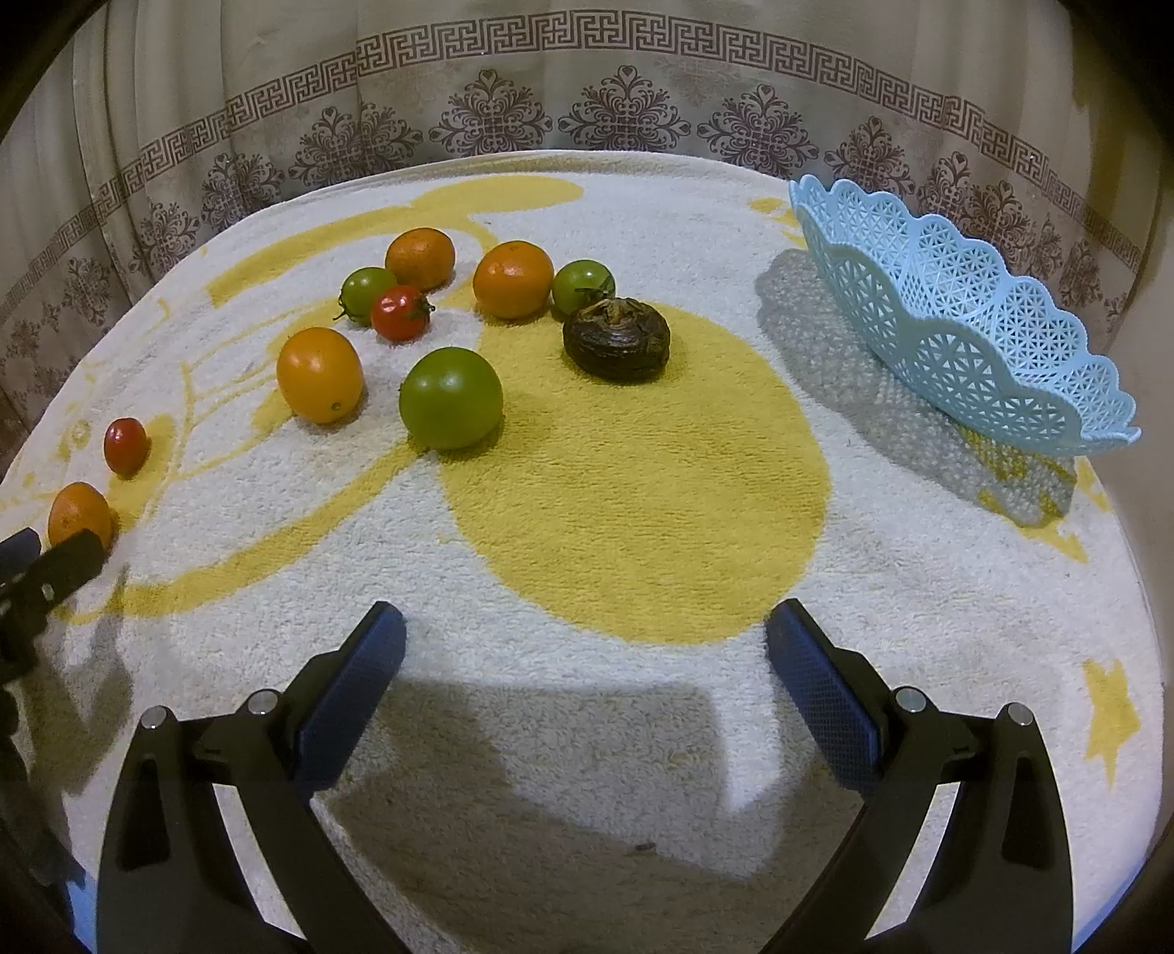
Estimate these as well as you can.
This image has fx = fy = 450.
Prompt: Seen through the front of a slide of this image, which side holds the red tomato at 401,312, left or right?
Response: Left

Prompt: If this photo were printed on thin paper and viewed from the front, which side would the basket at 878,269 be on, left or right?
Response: Right

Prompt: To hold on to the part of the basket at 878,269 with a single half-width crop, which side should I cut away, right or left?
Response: Left

